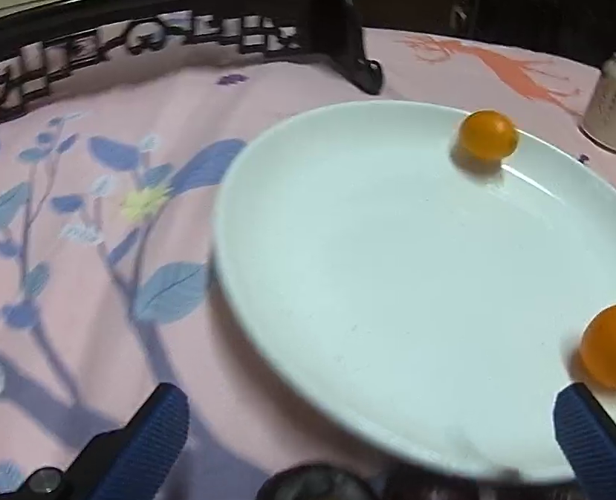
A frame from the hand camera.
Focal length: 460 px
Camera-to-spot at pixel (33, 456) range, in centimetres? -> The camera is separated from the spot at pixel (33, 456) by 14.4 cm.
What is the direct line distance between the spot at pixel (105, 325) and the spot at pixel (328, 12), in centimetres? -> The vector from the spot at pixel (105, 325) to the spot at pixel (328, 12) has a length of 33.9 cm.
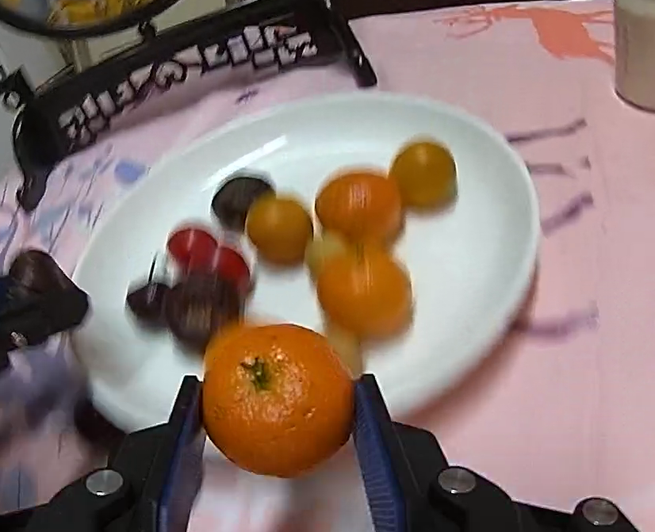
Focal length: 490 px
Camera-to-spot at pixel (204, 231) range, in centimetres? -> The camera is separated from the spot at pixel (204, 231) by 26.2 cm.
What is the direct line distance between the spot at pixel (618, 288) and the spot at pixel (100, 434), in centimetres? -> The vector from the spot at pixel (618, 288) to the spot at pixel (100, 434) has a length of 26.5 cm.
